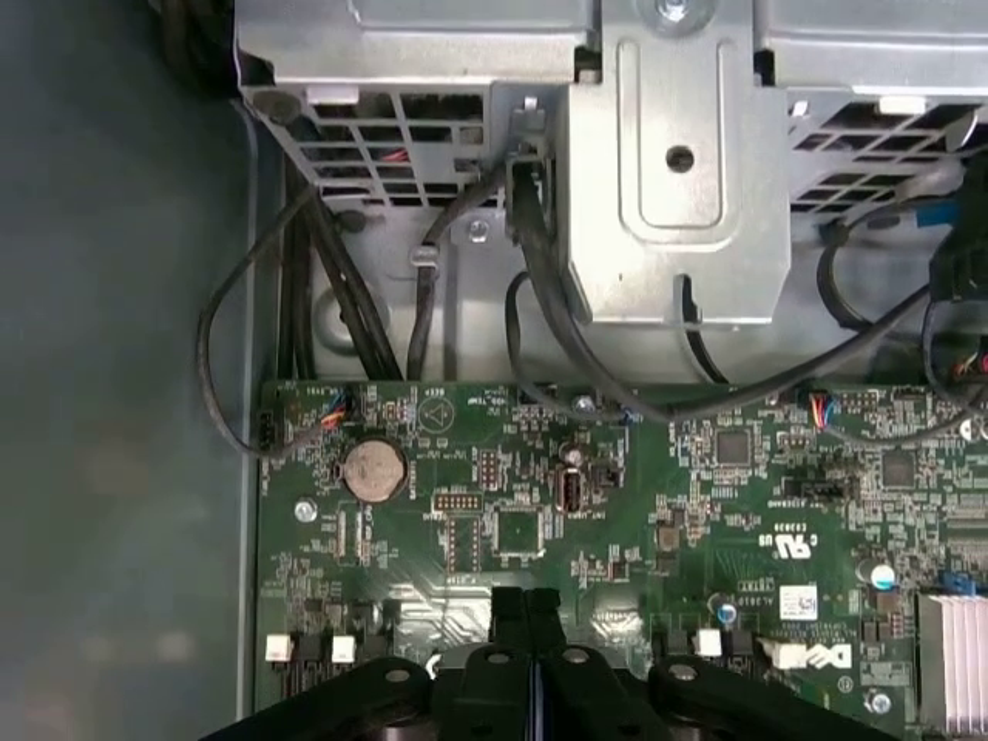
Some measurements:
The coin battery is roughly 2 cm across.
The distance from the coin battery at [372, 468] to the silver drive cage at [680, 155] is 13 cm.
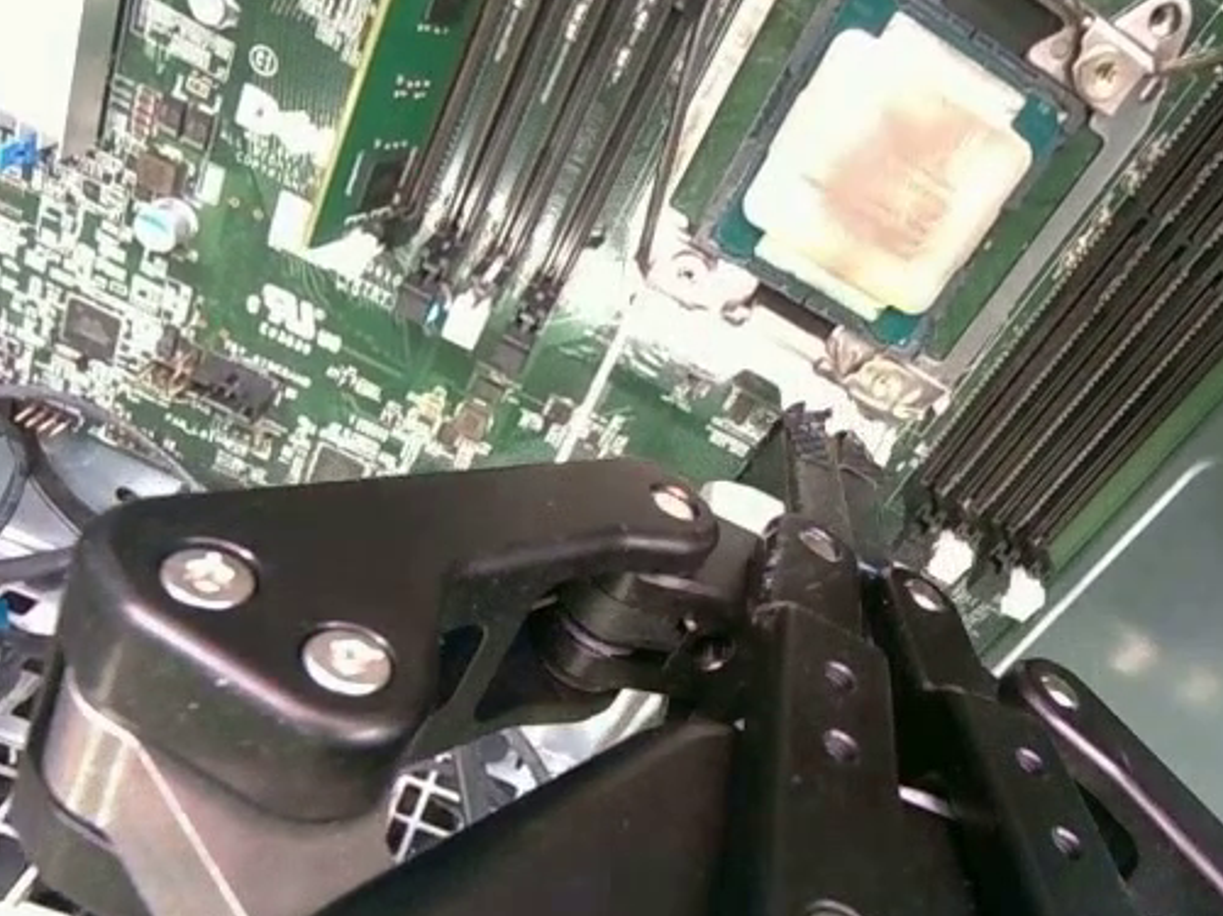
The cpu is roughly 4 cm across.
